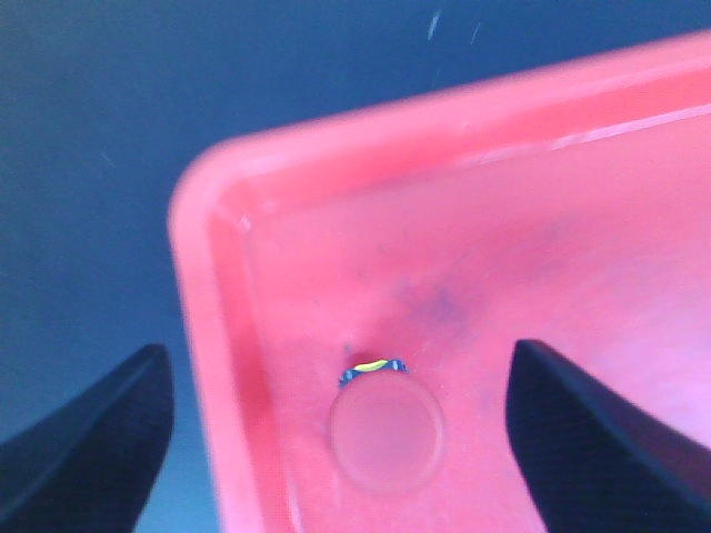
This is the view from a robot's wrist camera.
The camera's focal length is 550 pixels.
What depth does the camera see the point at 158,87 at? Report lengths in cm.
Around 29.5 cm
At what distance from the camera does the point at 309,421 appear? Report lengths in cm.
Around 25.5 cm
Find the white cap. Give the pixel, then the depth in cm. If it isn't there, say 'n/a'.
n/a
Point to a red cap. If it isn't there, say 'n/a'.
388,434
